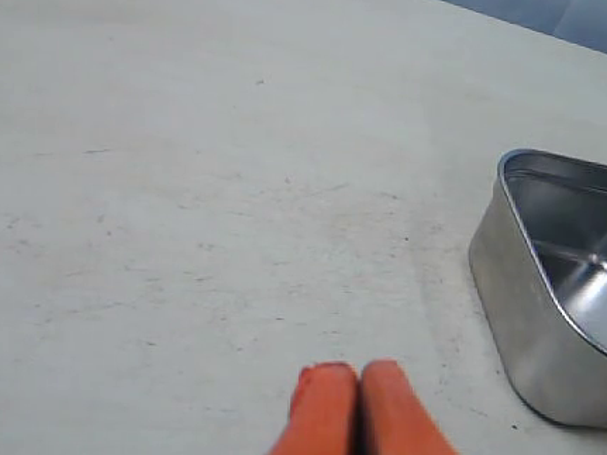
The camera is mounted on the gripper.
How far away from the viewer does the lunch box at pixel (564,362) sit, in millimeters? Depth: 287 millimeters.
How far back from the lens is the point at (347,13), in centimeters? Approximately 55.4 centimeters.
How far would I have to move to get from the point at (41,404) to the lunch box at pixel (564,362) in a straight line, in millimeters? 204 millimeters or so.
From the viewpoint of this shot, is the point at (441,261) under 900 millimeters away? Yep
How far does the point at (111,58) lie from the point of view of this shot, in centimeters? Maybe 40.8 centimeters.
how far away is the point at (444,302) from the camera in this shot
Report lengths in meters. The camera is 0.350 meters from the point at (444,302).
